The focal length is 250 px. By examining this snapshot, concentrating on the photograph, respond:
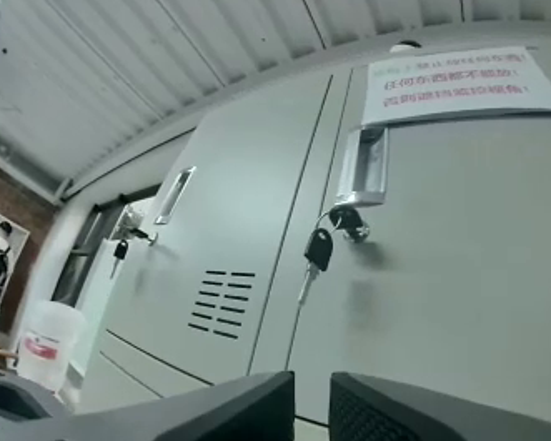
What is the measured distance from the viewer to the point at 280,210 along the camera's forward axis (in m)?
0.24

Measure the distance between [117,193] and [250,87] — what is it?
2402 mm

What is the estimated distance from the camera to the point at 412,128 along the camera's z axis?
8.31 inches

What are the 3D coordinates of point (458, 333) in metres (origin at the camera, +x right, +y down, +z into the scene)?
(0.102, 0.063, 0.110)

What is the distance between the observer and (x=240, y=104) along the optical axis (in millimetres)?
453

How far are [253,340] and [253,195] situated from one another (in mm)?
151

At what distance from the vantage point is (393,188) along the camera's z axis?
186mm

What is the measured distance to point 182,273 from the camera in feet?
0.89

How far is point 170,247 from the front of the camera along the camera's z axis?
313 mm

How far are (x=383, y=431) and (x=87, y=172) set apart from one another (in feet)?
13.33

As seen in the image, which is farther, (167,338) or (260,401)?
(167,338)

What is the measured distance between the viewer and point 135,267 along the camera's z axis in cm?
33.8

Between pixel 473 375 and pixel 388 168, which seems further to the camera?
pixel 388 168

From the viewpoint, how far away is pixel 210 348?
0.654 feet

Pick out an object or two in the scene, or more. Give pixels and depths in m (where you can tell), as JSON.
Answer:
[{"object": "paper notice", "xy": [446, 85], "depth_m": 0.218}, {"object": "water jug", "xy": [47, 341]}, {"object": "key", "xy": [318, 252]}]

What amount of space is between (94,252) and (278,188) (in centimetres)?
324.3

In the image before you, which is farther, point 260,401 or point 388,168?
point 388,168

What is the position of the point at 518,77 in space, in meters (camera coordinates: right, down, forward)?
(0.246, -0.162, 0.176)
